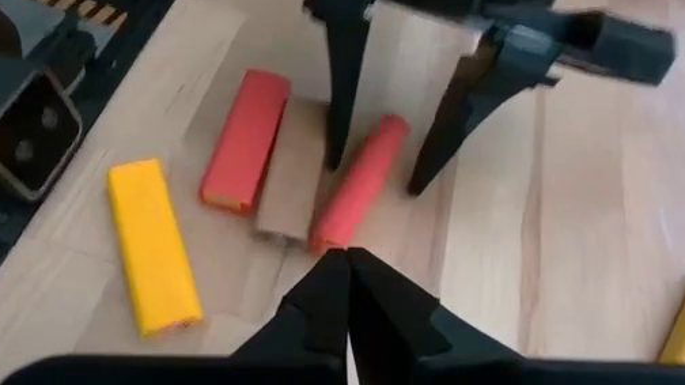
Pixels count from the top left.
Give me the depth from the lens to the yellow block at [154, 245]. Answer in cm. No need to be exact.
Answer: The yellow block at [154, 245] sits about 18 cm away.
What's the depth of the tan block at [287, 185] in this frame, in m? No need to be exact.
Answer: Maybe 0.20 m.
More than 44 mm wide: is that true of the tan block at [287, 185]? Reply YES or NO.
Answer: NO
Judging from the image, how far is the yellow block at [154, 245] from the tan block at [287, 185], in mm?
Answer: roughly 63 mm
